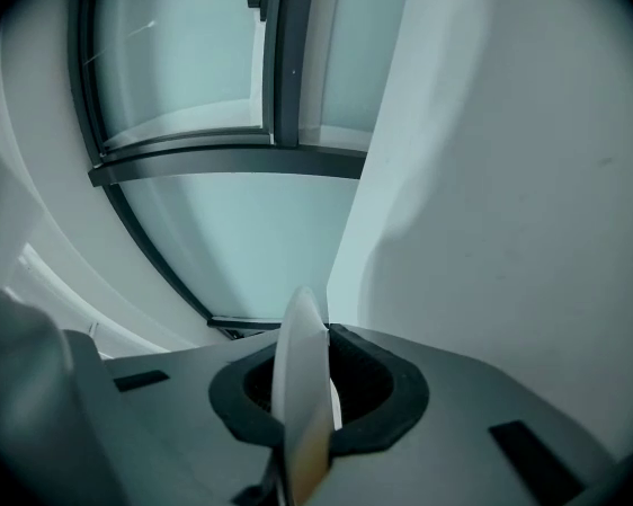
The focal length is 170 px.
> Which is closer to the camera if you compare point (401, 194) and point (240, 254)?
Point (401, 194).
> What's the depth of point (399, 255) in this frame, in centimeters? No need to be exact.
About 11 centimetres.
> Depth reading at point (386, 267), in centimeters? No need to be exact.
About 12 centimetres.
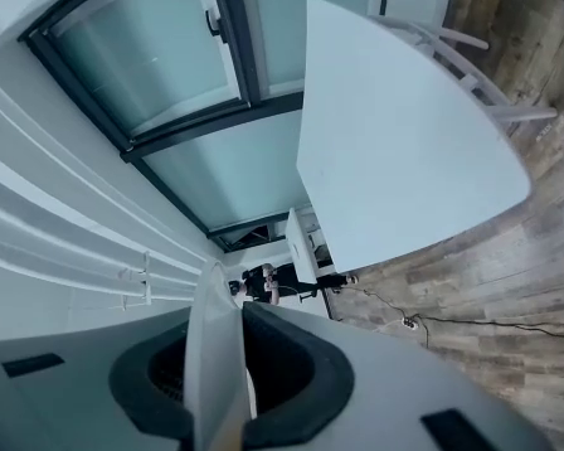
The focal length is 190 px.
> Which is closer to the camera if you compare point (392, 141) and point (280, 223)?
Point (392, 141).
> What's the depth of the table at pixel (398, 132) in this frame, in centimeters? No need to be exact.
About 31 centimetres.
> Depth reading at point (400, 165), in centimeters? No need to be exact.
About 34 centimetres.
